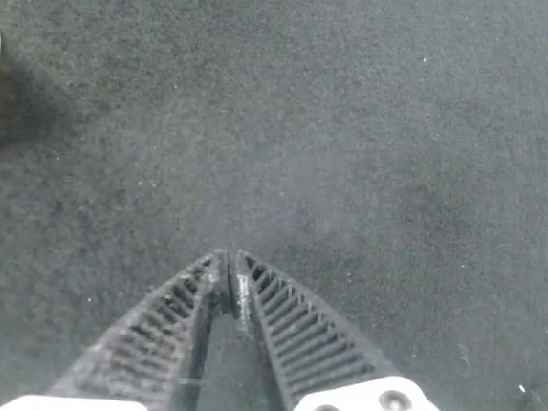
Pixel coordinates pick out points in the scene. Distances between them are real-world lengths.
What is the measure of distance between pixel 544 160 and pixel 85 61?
8.01 inches

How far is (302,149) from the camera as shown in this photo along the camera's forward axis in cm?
17.8

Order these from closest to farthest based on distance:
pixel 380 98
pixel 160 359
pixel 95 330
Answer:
pixel 160 359 < pixel 95 330 < pixel 380 98

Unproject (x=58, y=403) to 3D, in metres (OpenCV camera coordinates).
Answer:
(-0.038, 0.035, 0.076)

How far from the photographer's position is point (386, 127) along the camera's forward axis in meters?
0.189

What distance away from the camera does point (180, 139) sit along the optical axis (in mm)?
168

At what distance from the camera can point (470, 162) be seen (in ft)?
0.638

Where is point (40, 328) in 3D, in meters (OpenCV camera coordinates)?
(-0.077, 0.041, 0.142)

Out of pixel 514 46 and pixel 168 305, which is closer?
pixel 168 305

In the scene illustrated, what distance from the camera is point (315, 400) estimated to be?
0.259 feet

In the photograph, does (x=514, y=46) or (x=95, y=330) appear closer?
(x=95, y=330)

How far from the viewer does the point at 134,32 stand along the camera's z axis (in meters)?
0.174

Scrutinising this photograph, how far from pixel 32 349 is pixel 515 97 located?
0.226 meters

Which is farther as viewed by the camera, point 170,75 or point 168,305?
point 170,75

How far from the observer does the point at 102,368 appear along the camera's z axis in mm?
86

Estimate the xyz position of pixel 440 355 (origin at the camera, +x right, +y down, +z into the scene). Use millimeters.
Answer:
(65, 58, 171)

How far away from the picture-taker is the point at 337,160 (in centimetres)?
18.0

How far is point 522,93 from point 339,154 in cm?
10.1

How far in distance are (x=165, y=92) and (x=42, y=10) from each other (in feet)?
0.182

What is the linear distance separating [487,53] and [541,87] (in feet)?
0.105

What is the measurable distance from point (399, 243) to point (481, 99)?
82mm

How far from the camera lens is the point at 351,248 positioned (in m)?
0.172

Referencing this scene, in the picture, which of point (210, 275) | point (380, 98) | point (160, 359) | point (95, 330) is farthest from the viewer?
point (380, 98)
